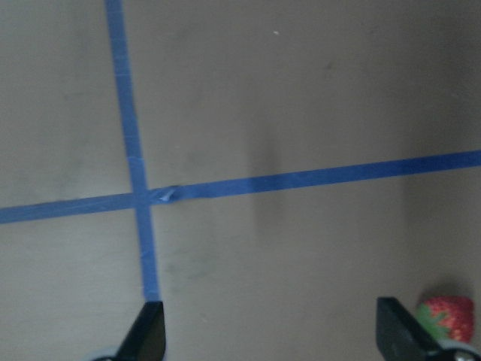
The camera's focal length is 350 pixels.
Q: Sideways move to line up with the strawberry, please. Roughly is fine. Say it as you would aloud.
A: Right by eleven centimetres.
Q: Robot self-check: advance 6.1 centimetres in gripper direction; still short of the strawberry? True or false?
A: False.
